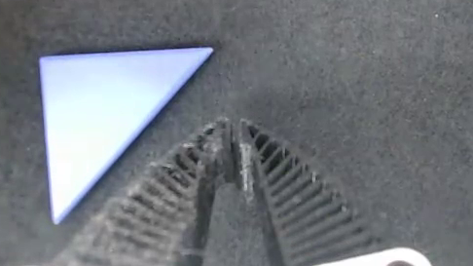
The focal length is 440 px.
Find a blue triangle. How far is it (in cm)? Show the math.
Position in the image: (101, 97)
Edges: (45, 56), (135, 137)
Size in the image = sqrt((135 - 45)^2 + (137 - 56)^2) = 121 px
Physical size: about 3.6 cm
Distance from the camera = focal length * physical size / size in the image = 440 * 3.6 / 121 = 13.1 cm
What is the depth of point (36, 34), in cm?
13.2
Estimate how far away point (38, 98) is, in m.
0.133
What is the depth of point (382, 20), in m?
0.148
